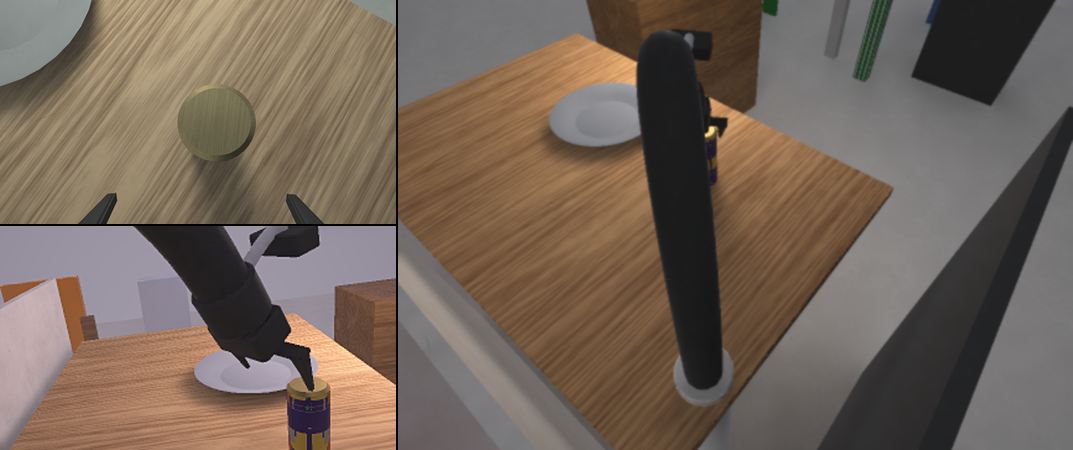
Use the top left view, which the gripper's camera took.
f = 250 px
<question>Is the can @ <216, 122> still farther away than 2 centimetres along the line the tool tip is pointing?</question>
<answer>yes</answer>
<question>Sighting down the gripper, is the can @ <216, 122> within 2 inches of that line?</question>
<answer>yes</answer>
